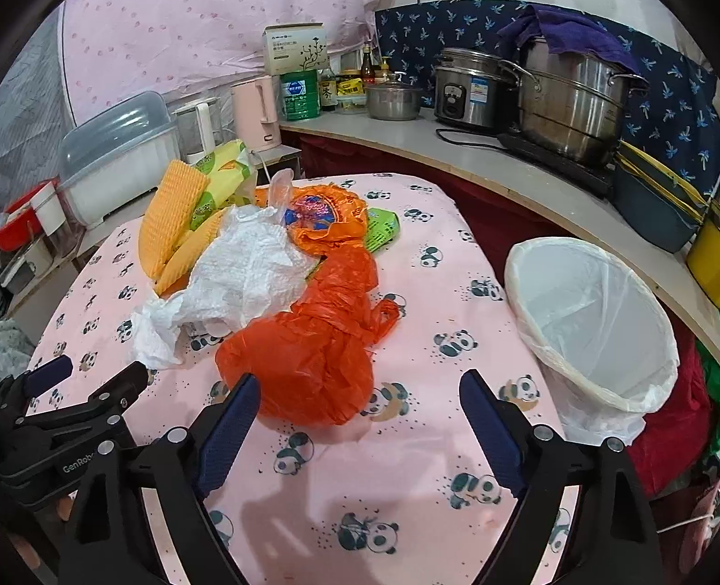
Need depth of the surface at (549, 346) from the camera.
19.2cm
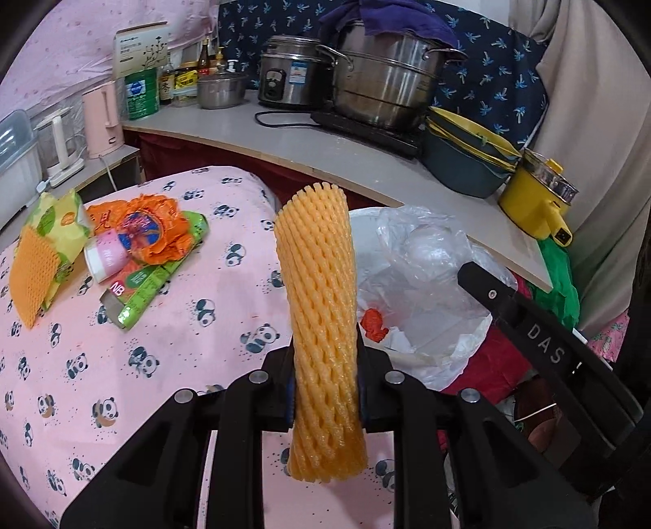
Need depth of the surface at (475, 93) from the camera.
57.7cm
